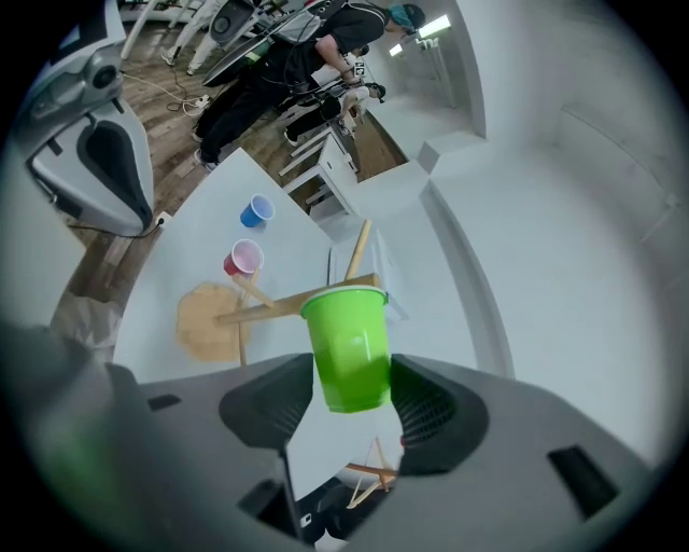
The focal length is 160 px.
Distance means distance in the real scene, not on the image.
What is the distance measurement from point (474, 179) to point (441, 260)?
80.6 cm

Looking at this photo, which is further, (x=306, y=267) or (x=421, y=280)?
(x=421, y=280)

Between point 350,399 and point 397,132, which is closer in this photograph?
point 350,399

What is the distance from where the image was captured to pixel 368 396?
100mm

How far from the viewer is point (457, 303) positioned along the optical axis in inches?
34.99

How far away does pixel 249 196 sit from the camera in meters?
0.415

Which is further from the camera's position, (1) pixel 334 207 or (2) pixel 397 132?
(2) pixel 397 132

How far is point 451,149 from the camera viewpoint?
1.082 meters

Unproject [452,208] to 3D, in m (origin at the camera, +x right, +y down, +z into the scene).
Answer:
(0.762, -0.474, 1.053)

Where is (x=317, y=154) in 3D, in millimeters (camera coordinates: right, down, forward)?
(-601, -2091, 2495)

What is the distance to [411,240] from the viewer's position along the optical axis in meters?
1.249

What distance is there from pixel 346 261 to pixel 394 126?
3.226 m

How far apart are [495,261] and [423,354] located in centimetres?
69.0

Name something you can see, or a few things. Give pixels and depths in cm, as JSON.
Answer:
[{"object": "green cup", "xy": [347, 346], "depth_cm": 10.6}]

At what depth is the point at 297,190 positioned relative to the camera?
6.302 feet

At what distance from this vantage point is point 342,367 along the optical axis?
0.103m

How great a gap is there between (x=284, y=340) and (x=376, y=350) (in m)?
0.393

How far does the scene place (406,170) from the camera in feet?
4.744
